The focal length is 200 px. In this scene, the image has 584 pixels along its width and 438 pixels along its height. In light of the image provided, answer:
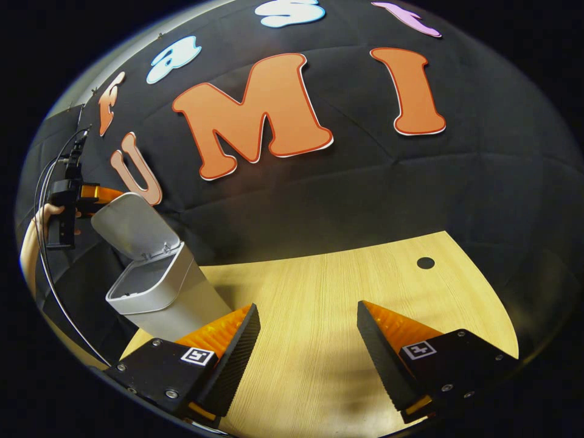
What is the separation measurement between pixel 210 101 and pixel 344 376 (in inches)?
24.80

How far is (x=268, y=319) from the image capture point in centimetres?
38.7

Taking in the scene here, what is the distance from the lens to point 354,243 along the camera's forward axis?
1.676ft

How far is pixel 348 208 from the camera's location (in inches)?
17.71

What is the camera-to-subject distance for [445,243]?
40.6 cm

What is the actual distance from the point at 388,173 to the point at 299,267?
1.159 feet

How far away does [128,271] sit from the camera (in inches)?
13.21

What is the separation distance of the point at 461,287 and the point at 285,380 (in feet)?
1.306

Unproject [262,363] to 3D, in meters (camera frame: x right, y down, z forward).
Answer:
(-0.058, 0.302, 0.277)

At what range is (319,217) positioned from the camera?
479mm

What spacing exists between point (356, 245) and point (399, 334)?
0.450 m

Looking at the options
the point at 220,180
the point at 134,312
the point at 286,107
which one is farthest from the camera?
the point at 220,180

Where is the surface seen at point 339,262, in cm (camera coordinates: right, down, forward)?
(12.5, 12.6, 49.9)

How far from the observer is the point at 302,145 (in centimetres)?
37.7

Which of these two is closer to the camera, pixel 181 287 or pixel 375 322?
pixel 375 322

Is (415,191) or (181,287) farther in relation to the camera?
(415,191)

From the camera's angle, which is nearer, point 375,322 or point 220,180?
point 375,322

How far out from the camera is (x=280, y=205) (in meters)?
0.474

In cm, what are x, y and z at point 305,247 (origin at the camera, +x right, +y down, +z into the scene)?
(3.6, 8.9, 54.5)

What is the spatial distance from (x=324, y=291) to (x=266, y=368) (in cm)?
23.4

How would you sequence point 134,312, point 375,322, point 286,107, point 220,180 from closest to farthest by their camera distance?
point 375,322 < point 134,312 < point 286,107 < point 220,180

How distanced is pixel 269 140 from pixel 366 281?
0.398m

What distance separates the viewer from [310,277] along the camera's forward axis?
480 millimetres
